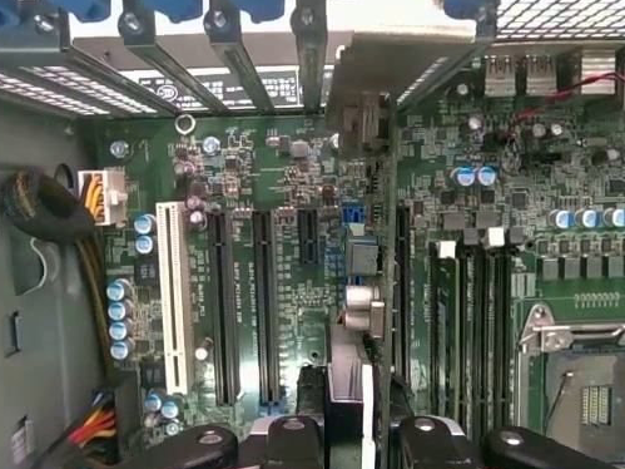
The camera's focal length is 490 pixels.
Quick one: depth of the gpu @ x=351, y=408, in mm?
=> It's roughly 118 millimeters from the lens.
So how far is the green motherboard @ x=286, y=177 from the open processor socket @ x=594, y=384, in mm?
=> Around 177 millimeters.
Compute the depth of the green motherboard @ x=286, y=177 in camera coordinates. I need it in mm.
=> 226 millimeters.
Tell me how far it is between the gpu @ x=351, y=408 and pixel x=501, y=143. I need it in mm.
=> Around 140 millimeters.
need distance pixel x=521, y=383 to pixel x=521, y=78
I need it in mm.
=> My estimate is 141 millimeters.
